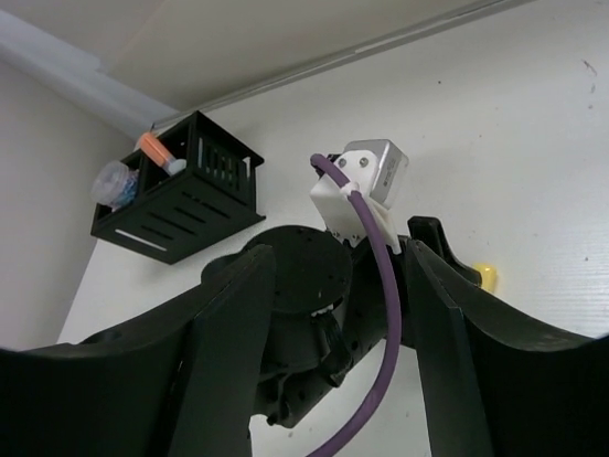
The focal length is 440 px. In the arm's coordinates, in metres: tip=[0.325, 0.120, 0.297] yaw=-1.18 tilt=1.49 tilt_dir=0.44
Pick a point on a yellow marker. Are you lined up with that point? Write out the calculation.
Yellow marker: pixel (489, 274)
Spot straight below the gripper: (529, 386)
Offset right in the picture ≈ -0.012 m
Offset up in the picture ≈ 0.092 m
Picture right, in the arm's axes = (cos(yaw), sin(yaw)) = (cos(-1.18), sin(-1.18)) = (0.381, -0.925)
Picture up, in the arm's axes = (-sin(yaw), cos(yaw)) = (0.925, 0.381)
Move = offset right × picture right + offset up × picture up = -0.012 × (0.381, -0.925) + 0.092 × (0.925, 0.381) = (0.081, 0.046) m
New position = tip + move = (0.325, 0.120) + (0.081, 0.046) = (0.406, 0.166) m
Length of the move = √(0.081² + 0.046²) = 0.093 m
Lined up (within 0.02 m)? 0.093 ≥ 0.02, so no
